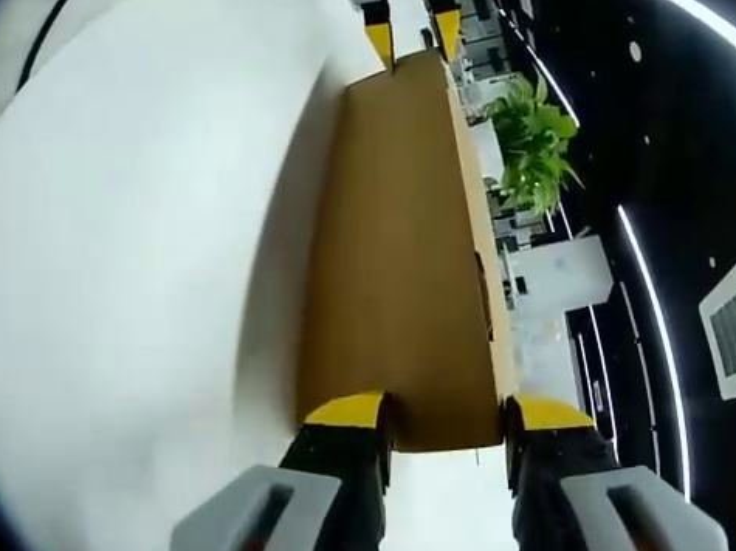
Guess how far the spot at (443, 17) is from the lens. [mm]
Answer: around 203mm
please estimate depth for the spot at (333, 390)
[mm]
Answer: around 143mm
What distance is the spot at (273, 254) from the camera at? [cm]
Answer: around 16.2cm
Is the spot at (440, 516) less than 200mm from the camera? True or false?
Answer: false
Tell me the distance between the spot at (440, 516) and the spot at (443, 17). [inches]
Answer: around 18.5in
